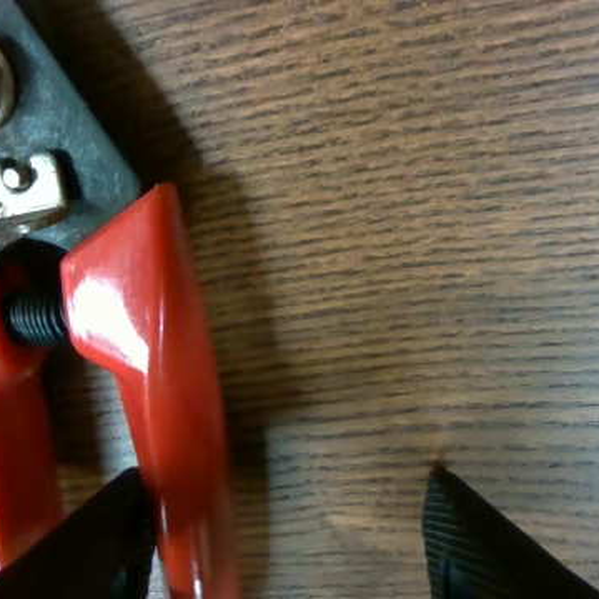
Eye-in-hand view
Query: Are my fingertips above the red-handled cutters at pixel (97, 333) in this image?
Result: No.
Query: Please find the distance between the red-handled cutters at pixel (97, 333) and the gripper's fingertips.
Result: 4.4 centimeters.
